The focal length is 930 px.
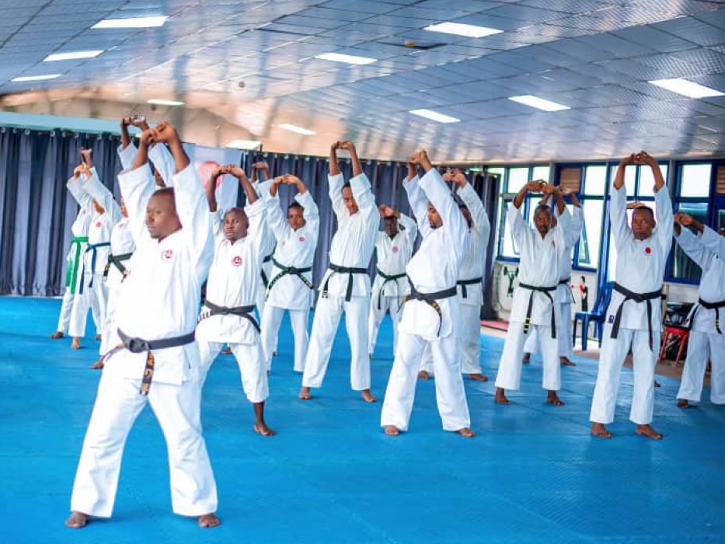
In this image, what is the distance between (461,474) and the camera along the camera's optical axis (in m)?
4.95

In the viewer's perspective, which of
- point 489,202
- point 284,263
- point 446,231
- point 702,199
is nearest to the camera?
point 446,231

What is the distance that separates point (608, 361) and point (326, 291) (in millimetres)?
2058

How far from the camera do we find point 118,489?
13.4 ft

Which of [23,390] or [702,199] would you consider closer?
[23,390]

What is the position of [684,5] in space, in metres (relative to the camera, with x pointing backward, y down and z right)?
(-6.03, -1.69, 2.05)

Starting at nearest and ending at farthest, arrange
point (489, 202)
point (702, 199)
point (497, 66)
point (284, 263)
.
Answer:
point (284, 263) → point (497, 66) → point (702, 199) → point (489, 202)

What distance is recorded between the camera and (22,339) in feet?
28.0

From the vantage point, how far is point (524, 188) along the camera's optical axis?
6.70 meters

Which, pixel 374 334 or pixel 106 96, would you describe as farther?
pixel 106 96

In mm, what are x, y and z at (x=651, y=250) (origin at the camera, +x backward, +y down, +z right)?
(-6169, -139, 1883)

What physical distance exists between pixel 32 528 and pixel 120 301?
920mm

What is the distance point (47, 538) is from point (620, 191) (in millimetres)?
4102

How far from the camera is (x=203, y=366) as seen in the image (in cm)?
525

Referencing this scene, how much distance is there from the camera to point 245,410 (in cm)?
608

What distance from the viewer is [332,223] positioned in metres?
14.3

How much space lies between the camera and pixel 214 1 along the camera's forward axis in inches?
270

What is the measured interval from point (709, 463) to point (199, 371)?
11.5ft

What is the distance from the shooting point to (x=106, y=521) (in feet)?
12.0

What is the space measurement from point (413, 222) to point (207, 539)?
622 centimetres

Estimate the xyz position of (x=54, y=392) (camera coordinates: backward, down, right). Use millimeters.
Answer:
(-6193, 813, -2073)

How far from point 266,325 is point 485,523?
13.0 feet

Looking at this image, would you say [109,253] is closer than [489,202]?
Yes
